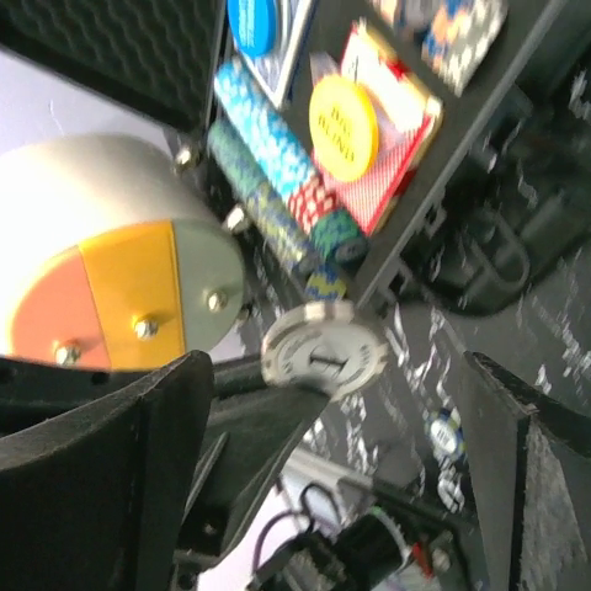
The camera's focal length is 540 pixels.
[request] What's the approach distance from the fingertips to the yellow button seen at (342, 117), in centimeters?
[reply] That'd be 15.7cm.
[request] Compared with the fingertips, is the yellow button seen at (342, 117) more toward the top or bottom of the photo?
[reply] The yellow button seen at (342, 117) is nearer the top of the photo than the fingertips.
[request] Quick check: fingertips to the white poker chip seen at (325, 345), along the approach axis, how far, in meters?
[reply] 0.013m from the fingertips.
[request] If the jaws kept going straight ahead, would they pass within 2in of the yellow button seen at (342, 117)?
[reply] Yes.
